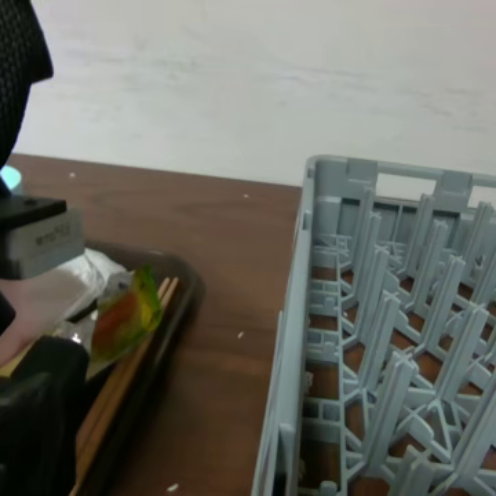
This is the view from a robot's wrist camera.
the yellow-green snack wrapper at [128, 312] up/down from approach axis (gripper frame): Down: 0.093 metres.
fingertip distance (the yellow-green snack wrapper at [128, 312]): 0.231 metres.
